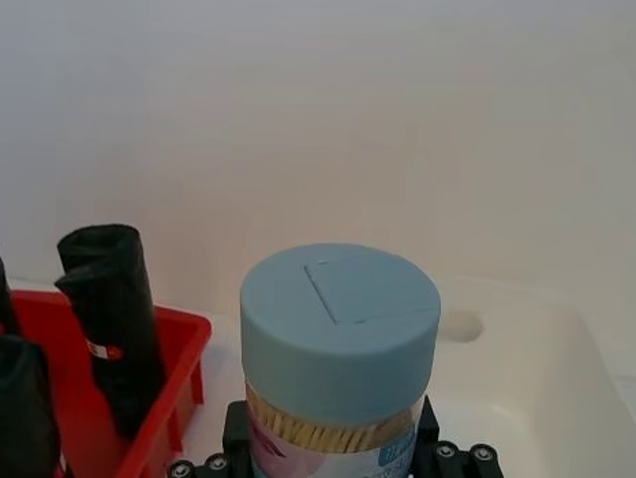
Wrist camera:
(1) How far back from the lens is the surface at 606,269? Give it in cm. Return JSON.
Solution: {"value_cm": 42.5}
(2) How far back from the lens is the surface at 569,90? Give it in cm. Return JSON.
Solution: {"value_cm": 36.5}
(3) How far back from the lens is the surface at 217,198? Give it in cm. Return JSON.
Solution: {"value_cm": 46.7}
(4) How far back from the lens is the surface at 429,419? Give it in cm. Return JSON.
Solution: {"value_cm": 14.5}
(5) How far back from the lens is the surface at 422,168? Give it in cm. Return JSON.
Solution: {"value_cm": 41.5}
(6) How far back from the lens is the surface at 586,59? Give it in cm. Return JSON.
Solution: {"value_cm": 35.3}
